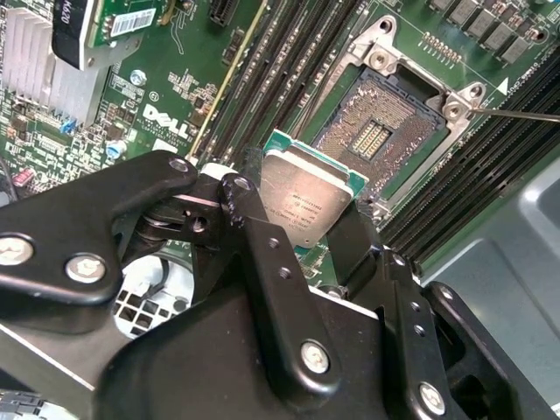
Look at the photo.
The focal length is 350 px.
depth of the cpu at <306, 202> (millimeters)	147
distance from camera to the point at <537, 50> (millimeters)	158
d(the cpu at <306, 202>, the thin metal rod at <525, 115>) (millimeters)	96
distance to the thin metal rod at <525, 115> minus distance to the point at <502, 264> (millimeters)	-46
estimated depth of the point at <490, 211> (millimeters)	205
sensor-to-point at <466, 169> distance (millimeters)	192
